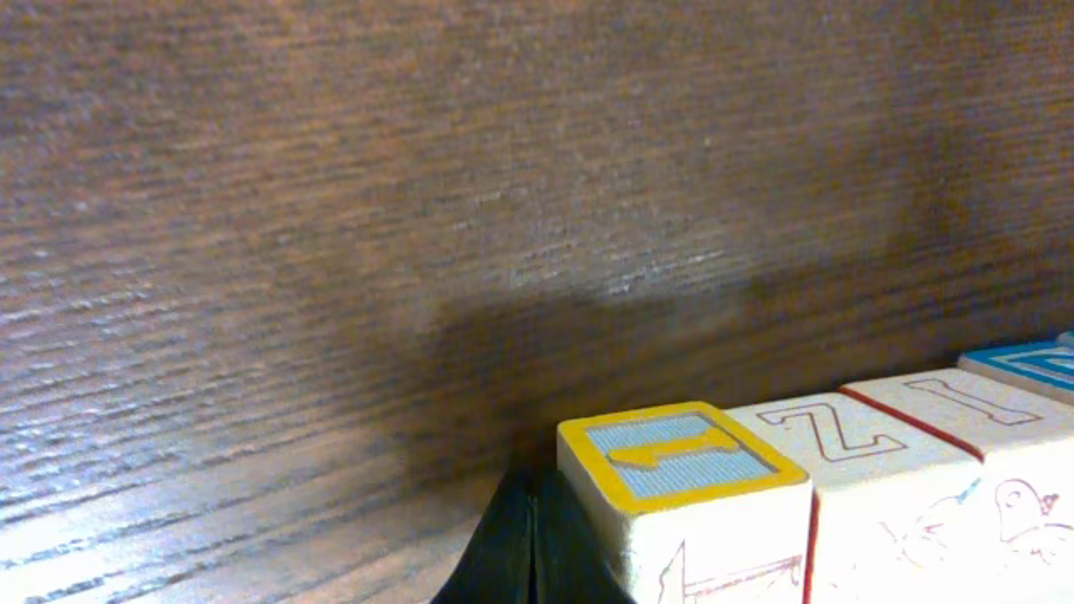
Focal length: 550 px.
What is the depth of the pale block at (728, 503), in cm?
7.7
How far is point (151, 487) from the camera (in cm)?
8.0
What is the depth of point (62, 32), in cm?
6.7
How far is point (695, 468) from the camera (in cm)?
7.8
